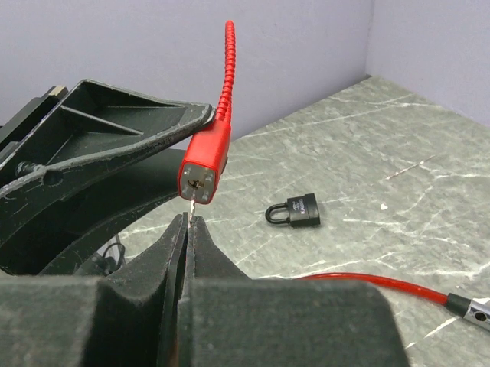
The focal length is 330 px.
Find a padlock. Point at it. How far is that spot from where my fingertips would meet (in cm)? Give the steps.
Where the fingertips would meet: at (189, 223), depth ≈ 14.9 cm
Padlock: at (300, 206), depth ≈ 55.8 cm
Forward = object depth − fingertip depth = 55.8 − 14.9 = 40.9 cm
Right of the fingertips ≈ 17.1 cm
Down from the fingertips ≈ 2.2 cm
Straight-line distance = √(forward² + right² + down²) = √(40.9² + 17.1² + 2.2²) = 44.4 cm
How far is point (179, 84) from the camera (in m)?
0.671
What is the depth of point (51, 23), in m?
0.525
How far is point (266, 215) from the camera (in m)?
0.582
